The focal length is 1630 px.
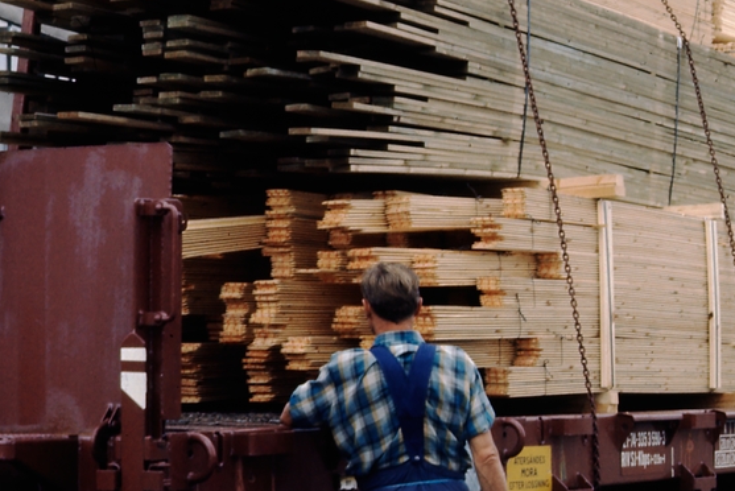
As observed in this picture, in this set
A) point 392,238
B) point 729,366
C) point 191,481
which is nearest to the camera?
point 191,481

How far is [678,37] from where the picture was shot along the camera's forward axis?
8.72 metres

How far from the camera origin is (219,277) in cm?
767

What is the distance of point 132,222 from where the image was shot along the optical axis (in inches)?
212

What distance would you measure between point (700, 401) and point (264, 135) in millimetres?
3007

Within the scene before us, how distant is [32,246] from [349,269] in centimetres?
158

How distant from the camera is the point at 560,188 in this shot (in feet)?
24.4

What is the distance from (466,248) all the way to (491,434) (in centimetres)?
116

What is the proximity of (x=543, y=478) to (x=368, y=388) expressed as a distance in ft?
4.87

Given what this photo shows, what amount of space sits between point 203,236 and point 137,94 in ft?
2.36

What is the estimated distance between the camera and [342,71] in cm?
672

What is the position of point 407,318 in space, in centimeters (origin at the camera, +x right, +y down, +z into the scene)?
(13, 25, 552)

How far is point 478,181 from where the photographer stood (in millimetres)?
7321

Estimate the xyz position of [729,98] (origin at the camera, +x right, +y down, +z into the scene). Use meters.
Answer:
(1.98, -0.81, 8.92)

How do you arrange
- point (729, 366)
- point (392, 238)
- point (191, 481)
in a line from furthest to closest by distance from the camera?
point (729, 366) → point (392, 238) → point (191, 481)

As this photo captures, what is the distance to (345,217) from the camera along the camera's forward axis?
676cm

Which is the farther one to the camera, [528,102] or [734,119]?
[734,119]

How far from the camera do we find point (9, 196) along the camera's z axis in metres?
5.71

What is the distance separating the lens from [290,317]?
697 cm

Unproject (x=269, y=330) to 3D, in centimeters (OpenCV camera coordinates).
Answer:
(-41, 36, 692)

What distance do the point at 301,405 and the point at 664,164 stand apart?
3.45m

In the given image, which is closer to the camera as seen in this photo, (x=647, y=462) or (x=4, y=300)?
(x=4, y=300)

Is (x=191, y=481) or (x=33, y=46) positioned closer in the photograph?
(x=191, y=481)
